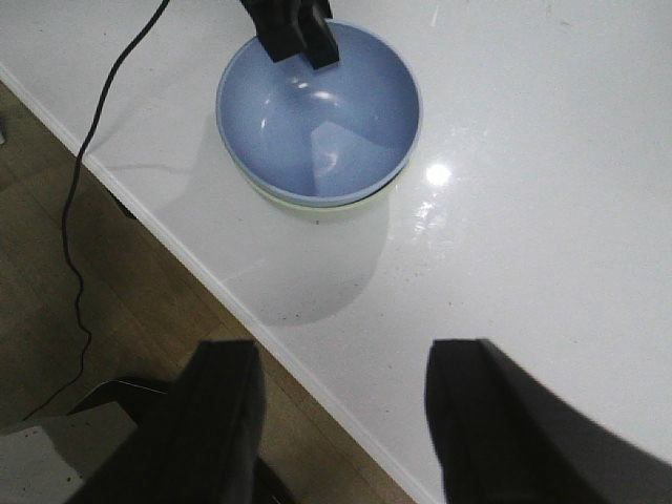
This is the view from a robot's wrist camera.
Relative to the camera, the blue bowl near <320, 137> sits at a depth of 41.2 centimeters.
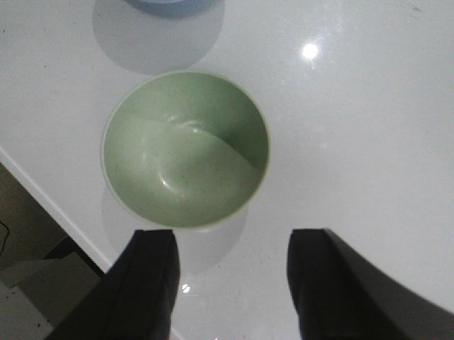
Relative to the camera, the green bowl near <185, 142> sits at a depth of 33.3 centimeters.
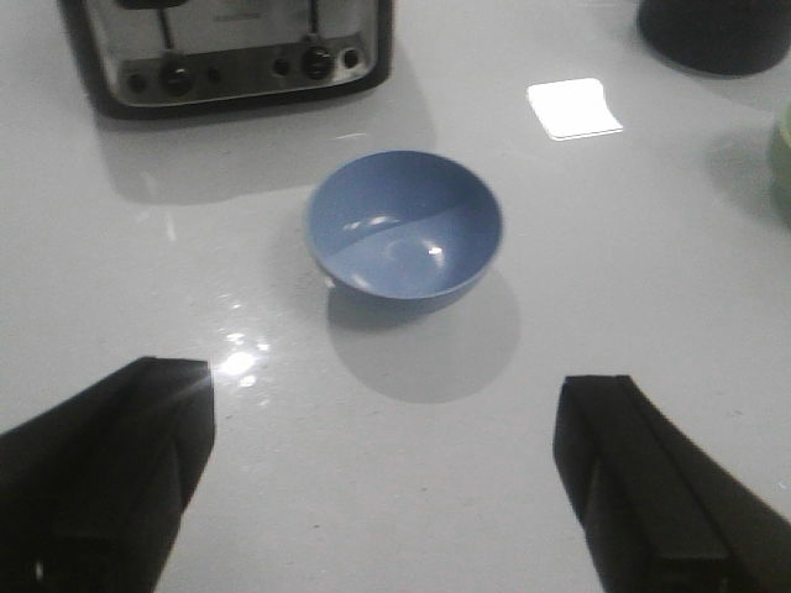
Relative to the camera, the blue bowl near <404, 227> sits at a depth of 46.3 centimeters.
